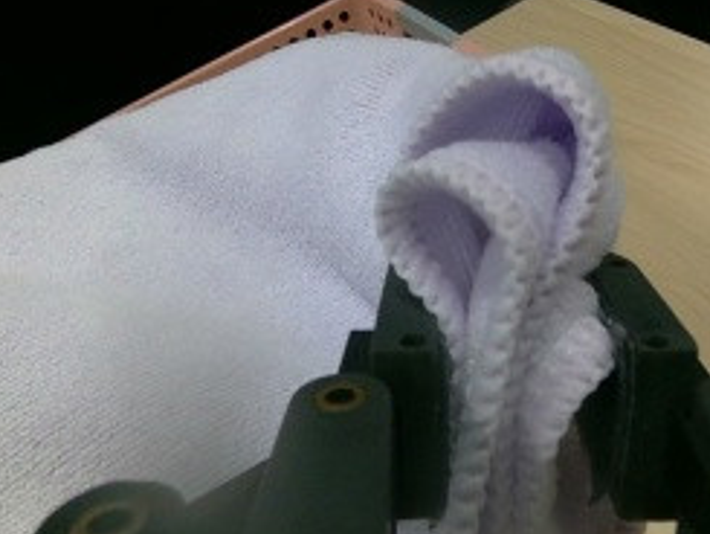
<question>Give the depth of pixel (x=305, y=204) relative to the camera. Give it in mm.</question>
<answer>134</answer>
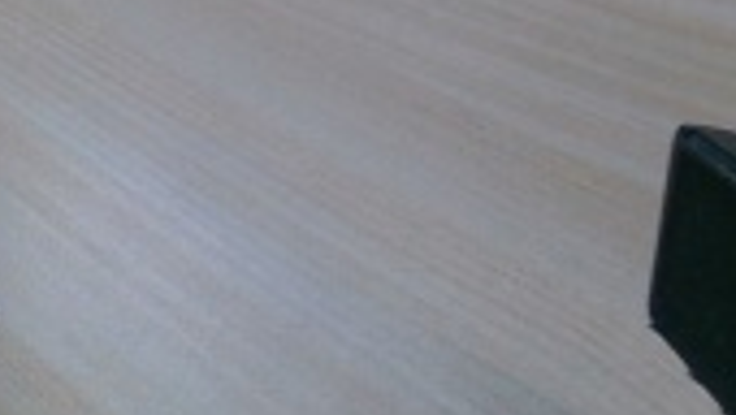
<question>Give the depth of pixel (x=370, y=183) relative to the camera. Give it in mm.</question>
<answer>169</answer>
